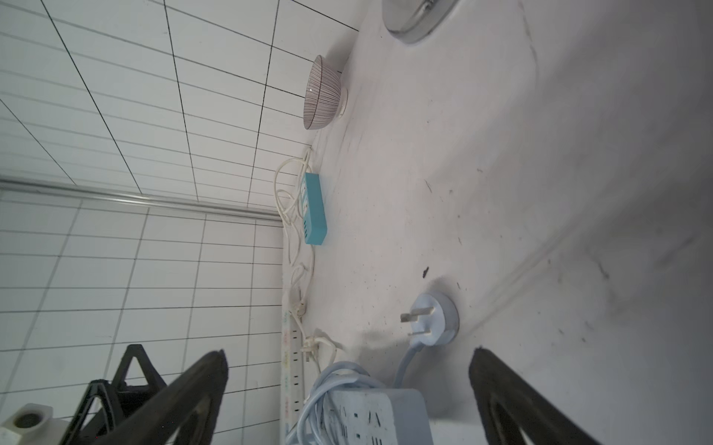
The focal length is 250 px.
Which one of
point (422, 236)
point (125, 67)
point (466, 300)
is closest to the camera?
point (466, 300)

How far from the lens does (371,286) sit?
0.985 ft

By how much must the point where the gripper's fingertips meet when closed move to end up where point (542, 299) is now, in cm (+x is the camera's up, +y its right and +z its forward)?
(1.1, 10.6, 4.0)

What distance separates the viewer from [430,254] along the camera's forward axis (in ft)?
0.712

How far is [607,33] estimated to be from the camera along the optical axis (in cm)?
12.2

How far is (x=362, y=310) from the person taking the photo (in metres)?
0.315

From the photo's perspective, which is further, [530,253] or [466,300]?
[466,300]

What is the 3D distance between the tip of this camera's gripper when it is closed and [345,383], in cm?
13.6

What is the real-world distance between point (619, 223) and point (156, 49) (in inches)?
24.84

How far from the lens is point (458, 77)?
20.9 centimetres

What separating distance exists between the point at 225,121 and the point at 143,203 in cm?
45.3

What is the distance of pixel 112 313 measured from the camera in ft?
2.193

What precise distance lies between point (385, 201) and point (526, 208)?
0.519 feet

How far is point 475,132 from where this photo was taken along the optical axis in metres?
0.188

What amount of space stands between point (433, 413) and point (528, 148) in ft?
0.627

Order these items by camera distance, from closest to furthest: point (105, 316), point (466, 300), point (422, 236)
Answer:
1. point (466, 300)
2. point (422, 236)
3. point (105, 316)

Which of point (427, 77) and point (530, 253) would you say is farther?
point (427, 77)

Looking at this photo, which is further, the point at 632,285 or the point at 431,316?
the point at 431,316

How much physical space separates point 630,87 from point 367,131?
272 millimetres

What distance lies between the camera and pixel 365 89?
0.377 metres

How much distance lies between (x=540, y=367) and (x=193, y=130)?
0.725 m

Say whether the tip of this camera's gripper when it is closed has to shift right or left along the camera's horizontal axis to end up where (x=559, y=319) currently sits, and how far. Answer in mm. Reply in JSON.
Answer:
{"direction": "right", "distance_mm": 108}

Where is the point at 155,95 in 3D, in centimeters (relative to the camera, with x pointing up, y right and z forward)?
(24.5, -39.9, 52.0)

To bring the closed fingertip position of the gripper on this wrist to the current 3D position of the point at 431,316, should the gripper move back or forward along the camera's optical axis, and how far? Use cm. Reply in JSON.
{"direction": "forward", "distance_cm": 9.2}

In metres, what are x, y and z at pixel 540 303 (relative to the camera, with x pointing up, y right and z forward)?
(-0.042, 0.106, 0.136)

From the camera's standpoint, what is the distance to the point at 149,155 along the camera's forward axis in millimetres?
671

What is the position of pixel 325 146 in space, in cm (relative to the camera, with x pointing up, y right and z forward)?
(14.9, -4.5, 53.4)
